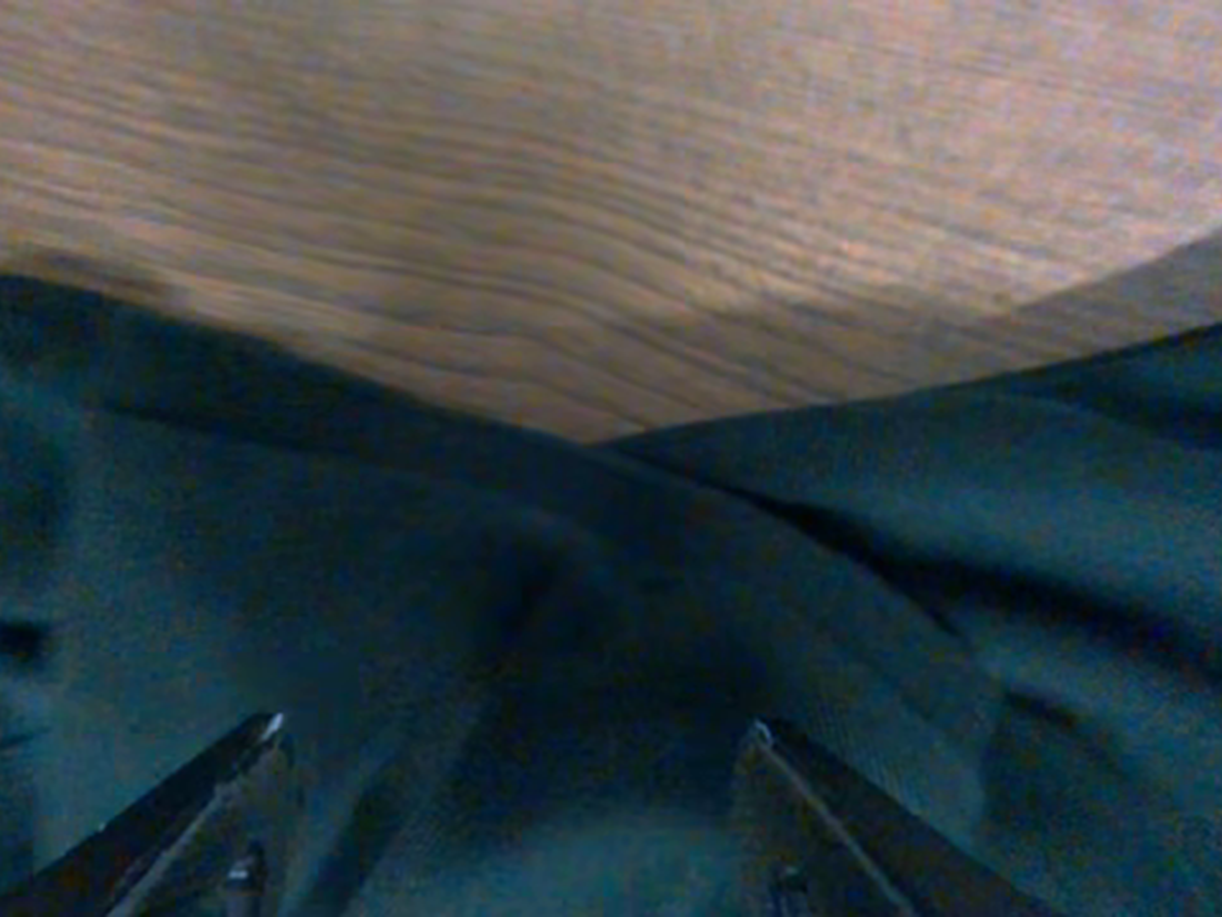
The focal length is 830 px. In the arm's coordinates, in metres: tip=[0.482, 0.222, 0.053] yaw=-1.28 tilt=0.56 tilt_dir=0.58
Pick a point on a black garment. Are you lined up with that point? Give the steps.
Black garment: pixel (123, 533)
Where the gripper would land: (565, 687)
Offset right in the picture ≈ -0.079 m
Offset up in the picture ≈ 0.026 m
Picture right, in the arm's axes = (cos(yaw), sin(yaw)) = (cos(-1.28), sin(-1.28)) = (0.287, -0.958)
Picture up, in the arm's axes = (-sin(yaw), cos(yaw)) = (0.958, 0.287)
Move = offset right * picture right + offset up * picture up = -0.079 * (0.287, -0.958) + 0.026 * (0.958, 0.287) = (0.002, 0.083) m
New position = tip + move = (0.482, 0.222) + (0.002, 0.083) = (0.484, 0.305) m
Length of the move = sqrt(0.002^2 + 0.083^2) = 0.083 m
Lined up (within 0.02 m)? 0.083 >= 0.02, so no
